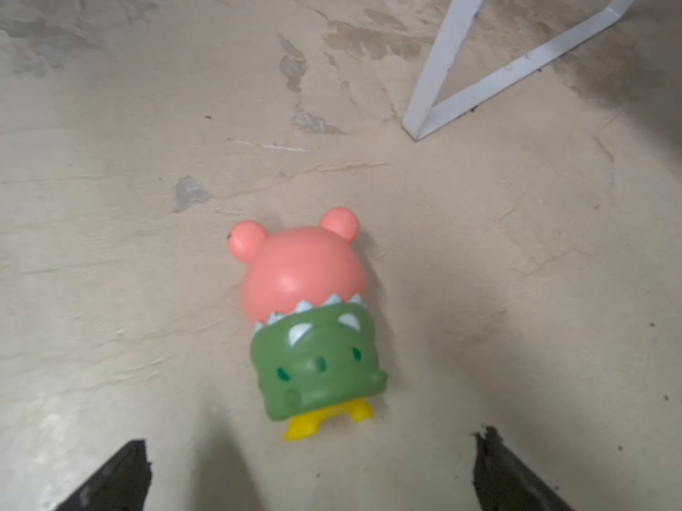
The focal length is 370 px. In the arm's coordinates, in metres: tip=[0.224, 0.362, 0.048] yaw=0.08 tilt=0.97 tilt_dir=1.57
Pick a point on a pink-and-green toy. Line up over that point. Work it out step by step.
Pink-and-green toy: at (307, 329)
Going straight down, the gripper lands at: (295, 467)
Offset right in the picture: about 0.000 m
Offset up in the picture: about 0.032 m
Picture right, in the arm's axes = (cos(yaw), sin(yaw)) = (cos(0.08), sin(0.08)) = (0.997, 0.080)
Picture up, in the arm's axes = (-sin(yaw), cos(yaw)) = (-0.080, 0.997)
Move = offset right * picture right + offset up * picture up = 0.000 * (0.997, 0.080) + 0.032 * (-0.080, 0.997) = (-0.003, 0.032) m
Target = tip + move = (0.224, 0.362) + (-0.003, 0.032) = (0.221, 0.394) m
Length of the move = sqrt((-0.003)^2 + 0.032^2) = 0.032 m
Lined up before the move (within 0.02 m)? 0.032 >= 0.02, so no
